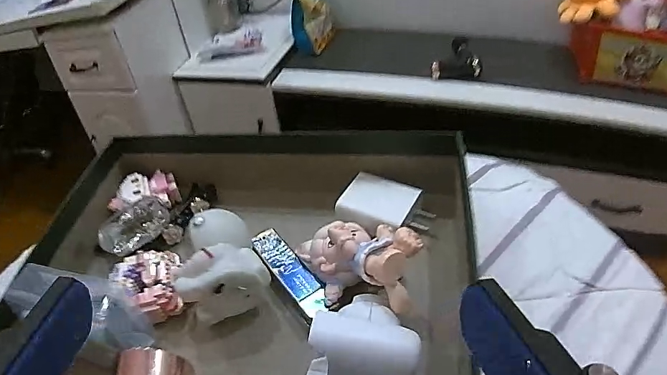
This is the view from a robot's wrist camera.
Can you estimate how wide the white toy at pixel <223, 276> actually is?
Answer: 4.6 centimeters
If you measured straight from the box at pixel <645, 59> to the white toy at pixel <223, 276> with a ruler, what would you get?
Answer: 111.7 centimeters
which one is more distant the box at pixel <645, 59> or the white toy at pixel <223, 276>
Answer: The box
